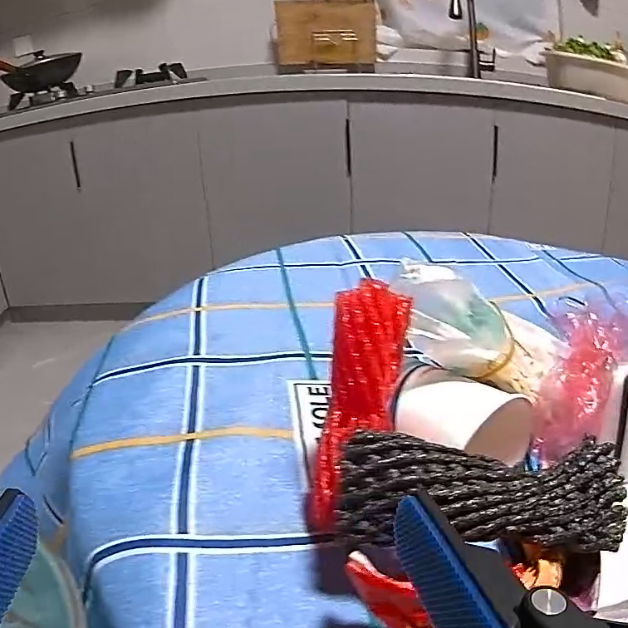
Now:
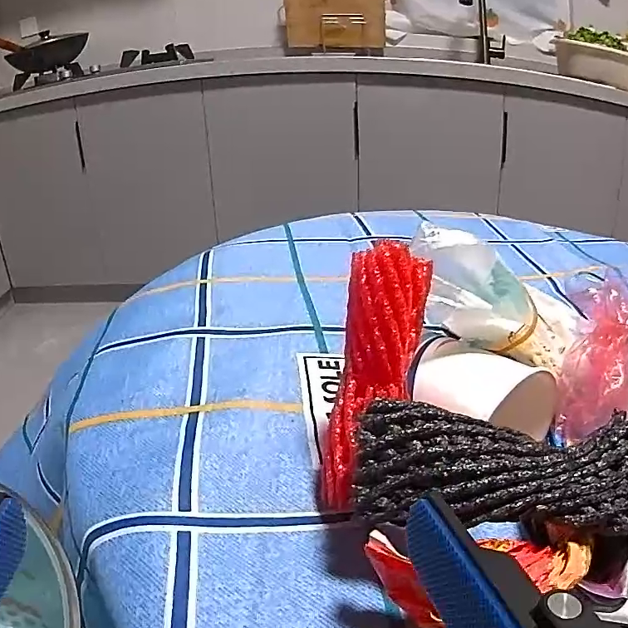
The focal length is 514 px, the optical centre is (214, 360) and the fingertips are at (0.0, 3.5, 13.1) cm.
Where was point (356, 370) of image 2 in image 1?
[341, 402]
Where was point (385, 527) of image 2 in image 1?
[366, 547]
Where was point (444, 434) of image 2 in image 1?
[419, 462]
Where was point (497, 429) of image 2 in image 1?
[470, 457]
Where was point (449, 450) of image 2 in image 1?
[424, 478]
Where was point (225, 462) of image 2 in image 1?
[220, 486]
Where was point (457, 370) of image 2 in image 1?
[437, 398]
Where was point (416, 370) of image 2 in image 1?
[398, 398]
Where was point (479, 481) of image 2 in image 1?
[452, 505]
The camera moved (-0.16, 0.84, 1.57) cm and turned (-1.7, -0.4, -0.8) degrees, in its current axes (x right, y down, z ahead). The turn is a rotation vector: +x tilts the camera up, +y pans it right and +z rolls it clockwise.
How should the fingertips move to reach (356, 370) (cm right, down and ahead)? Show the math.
Same point in image 1: (341, 402)
Lens distortion: small
Without the rotation = (341, 402) rotated by (1.7, 0.4, 0.8) degrees = (344, 389)
Shift in y = 389 − 370 = 19 px
Pixels from centre = 389 − 360 = 29 px
Depth = (focal length × move down − pixels from centre × move ahead) / shift = (514 × 0.84 − 29 × 1.57) / 19 = (431.76 − 45.53) / 19 = 386.23 / 19 = 20.3 cm
Right of the camera ≈ 5.8 cm
Down from the camera ≈ 0.4 cm
From the fingertips = (right, down, depth) − fingertips = (5.8, 0.4, 20.3) − (0.0, 3.5, 13.1) = (5.8, -3.1, 7.2) cm
Would the fingertips close on that exact spot? no
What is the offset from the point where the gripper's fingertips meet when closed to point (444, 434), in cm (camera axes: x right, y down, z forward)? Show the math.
Same point in image 1: (419, 462)
Lens distortion: too large to triangulate
Depth by eye ≈ 15.6 cm
Right of the camera ≈ 7.6 cm
Down from the camera ≈ 2.4 cm
From the fingertips = (right, down, depth) − fingertips = (7.6, 2.4, 15.6) − (0.0, 3.5, 13.1) = (7.6, -1.1, 2.5) cm
Would the fingertips close on that exact spot? no
